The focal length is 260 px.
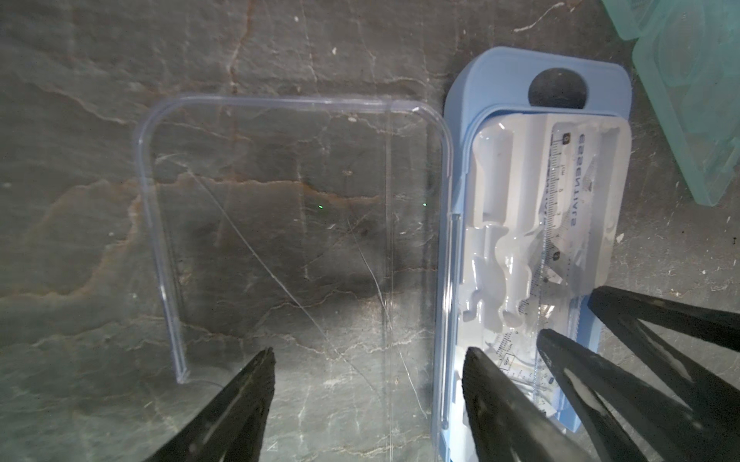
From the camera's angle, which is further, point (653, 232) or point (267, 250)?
point (653, 232)

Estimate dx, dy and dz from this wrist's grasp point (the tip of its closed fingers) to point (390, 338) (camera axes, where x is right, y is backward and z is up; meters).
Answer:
(0.010, -0.029, -0.002)

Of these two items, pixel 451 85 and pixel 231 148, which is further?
pixel 451 85

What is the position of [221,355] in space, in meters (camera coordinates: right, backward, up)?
(-0.056, -0.099, -0.048)

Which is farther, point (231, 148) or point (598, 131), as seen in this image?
point (598, 131)

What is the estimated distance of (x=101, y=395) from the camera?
8.8 centimetres

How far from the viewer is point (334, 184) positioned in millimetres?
101

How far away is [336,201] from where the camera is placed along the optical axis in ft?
0.335

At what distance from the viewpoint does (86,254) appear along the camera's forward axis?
7.9 centimetres

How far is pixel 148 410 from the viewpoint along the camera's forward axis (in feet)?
0.308

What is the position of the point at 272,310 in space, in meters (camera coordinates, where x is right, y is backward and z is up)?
(-0.038, -0.102, -0.032)

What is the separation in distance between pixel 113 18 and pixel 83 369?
0.333 feet

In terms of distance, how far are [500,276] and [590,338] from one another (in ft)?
0.278

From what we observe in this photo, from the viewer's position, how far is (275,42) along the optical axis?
0.085 m

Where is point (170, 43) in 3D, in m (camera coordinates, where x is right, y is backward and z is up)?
(-0.059, -0.076, 0.050)

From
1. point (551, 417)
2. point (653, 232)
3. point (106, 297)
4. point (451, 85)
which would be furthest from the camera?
point (653, 232)

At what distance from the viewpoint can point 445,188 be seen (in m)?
0.113

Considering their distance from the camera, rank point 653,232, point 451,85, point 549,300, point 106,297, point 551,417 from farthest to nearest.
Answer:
1. point 653,232
2. point 551,417
3. point 549,300
4. point 451,85
5. point 106,297

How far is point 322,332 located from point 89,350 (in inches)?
3.00

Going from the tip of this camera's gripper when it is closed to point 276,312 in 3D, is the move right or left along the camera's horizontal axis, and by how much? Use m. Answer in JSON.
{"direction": "left", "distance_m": 0.037}

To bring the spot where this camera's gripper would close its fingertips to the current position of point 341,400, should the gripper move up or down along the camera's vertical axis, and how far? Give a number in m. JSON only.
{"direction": "down", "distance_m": 0.028}

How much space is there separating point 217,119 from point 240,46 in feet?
0.075

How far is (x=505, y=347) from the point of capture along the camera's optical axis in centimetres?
13.2

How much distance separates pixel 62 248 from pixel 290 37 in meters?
0.093

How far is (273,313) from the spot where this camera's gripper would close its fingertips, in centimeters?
4.2

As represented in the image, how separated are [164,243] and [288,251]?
0.039 meters

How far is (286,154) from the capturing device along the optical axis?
0.093 m
